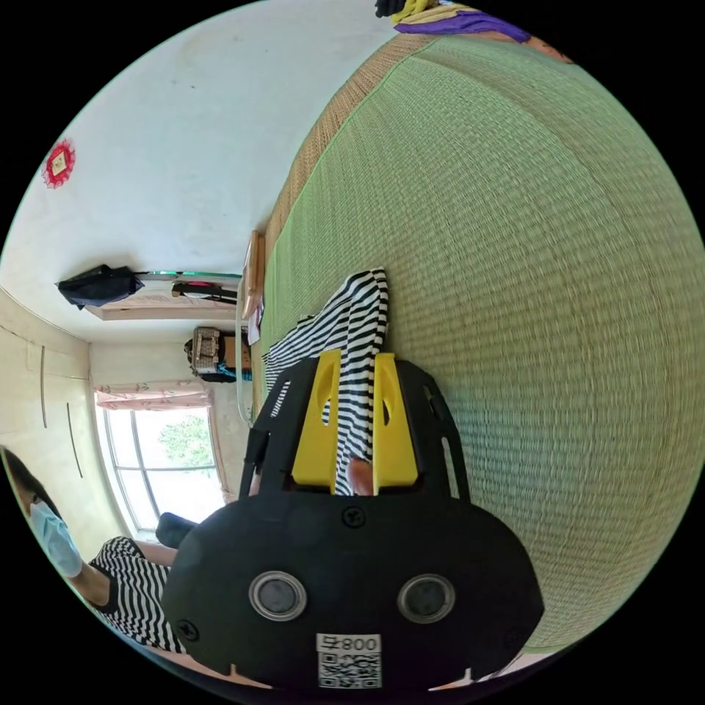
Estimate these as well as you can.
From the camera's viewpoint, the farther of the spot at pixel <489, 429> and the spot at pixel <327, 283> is the spot at pixel <327, 283>.
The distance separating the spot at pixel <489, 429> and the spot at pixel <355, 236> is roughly 27.9 centimeters.
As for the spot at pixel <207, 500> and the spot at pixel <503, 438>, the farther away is the spot at pixel <207, 500>.
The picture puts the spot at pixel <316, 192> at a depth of 38.1 centimeters.
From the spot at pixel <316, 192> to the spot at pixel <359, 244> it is 27.8 centimeters.
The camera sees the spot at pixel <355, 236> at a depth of 26.2 centimeters.
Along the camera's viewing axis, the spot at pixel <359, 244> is 25.6 centimeters out.
